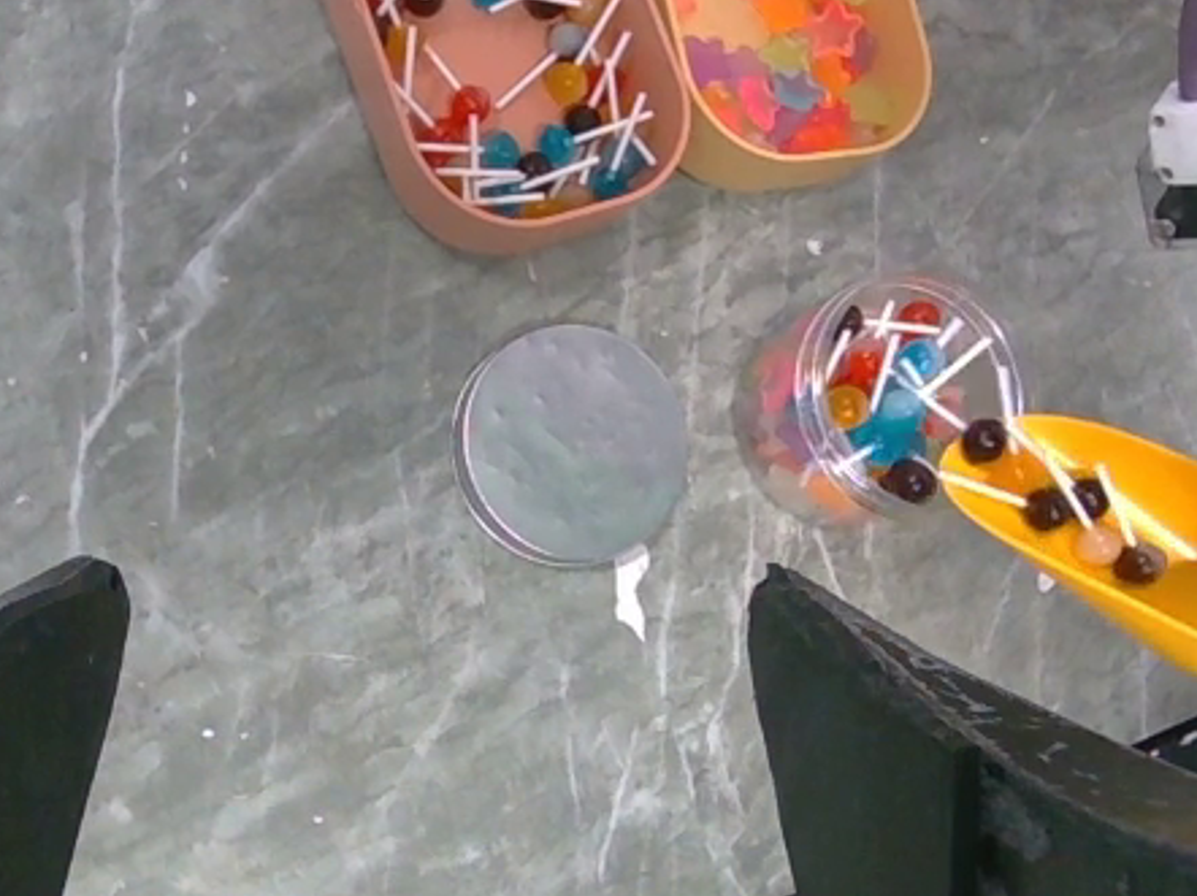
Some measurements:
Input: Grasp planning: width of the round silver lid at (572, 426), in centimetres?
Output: The round silver lid at (572, 426): about 8.3 centimetres.
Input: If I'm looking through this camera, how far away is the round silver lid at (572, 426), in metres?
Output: 0.405 metres.
